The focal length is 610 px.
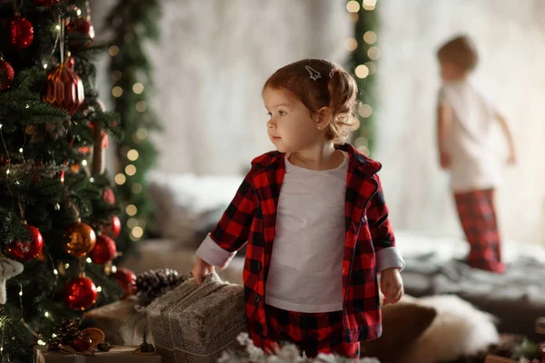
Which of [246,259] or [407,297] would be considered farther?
[407,297]

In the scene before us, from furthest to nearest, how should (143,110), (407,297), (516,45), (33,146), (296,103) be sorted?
(516,45) → (143,110) → (407,297) → (33,146) → (296,103)

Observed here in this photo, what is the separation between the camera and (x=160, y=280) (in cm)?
214

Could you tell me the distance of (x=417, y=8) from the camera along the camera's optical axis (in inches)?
213

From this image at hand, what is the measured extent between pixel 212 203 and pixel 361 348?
173 cm

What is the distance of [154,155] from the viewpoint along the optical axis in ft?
13.1

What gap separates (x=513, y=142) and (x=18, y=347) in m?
3.16

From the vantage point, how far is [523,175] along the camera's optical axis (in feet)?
16.9

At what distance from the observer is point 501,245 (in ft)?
12.0

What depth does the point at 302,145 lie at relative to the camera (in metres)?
1.75

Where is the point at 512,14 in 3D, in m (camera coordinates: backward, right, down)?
(-5.05, 1.97, -1.37)

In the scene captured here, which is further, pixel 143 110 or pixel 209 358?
pixel 143 110

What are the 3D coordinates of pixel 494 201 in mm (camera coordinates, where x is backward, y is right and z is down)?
(-3717, 1342, 118)

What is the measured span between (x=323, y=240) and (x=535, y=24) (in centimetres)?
408

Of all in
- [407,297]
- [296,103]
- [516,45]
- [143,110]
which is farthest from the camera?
[516,45]

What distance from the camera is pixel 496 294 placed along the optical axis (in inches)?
123

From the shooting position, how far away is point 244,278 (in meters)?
1.84

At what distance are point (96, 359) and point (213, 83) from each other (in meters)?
3.49

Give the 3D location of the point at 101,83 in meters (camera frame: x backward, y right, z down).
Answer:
(-4.27, -1.19, -0.68)

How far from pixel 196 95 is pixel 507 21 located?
2622mm

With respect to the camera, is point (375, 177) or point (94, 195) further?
point (94, 195)

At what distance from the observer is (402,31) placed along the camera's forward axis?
17.9 feet

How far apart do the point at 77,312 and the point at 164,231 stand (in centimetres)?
183
